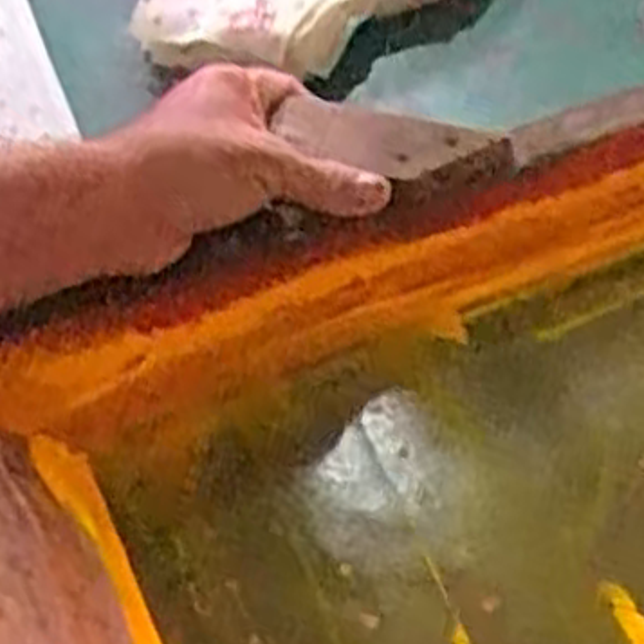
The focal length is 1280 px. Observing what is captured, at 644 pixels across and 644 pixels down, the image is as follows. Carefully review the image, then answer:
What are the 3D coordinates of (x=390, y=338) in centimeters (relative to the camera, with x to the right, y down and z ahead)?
(3.5, 0.8, 65.8)

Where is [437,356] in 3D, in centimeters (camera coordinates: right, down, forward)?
(5.9, 1.8, 65.3)

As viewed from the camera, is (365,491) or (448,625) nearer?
(448,625)

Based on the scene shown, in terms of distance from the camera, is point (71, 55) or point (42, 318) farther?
point (71, 55)

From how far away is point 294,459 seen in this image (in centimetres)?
62.4

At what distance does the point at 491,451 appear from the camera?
60.0 centimetres

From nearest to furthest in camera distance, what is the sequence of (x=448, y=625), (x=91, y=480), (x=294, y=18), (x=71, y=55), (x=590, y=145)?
(x=448, y=625), (x=91, y=480), (x=590, y=145), (x=294, y=18), (x=71, y=55)

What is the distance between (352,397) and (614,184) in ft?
0.583

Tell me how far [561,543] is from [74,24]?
21.14 inches

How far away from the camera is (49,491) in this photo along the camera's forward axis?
1.854 feet

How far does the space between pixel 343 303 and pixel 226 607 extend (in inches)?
6.82

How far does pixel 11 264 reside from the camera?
1.970 feet

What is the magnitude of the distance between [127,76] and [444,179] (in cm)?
30.0

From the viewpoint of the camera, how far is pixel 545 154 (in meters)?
0.652

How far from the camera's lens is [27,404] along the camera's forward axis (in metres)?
0.619

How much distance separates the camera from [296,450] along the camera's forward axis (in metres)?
0.627

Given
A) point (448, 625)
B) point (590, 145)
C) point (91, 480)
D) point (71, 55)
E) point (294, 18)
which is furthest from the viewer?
point (71, 55)

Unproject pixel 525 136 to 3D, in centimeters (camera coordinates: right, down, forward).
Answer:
(10.0, -9.1, 62.9)

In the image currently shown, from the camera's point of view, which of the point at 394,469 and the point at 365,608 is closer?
the point at 365,608

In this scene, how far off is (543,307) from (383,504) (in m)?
0.139

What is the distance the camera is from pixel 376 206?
0.635 metres

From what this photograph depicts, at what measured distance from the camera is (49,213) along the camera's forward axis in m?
0.593

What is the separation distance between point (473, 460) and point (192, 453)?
136 millimetres
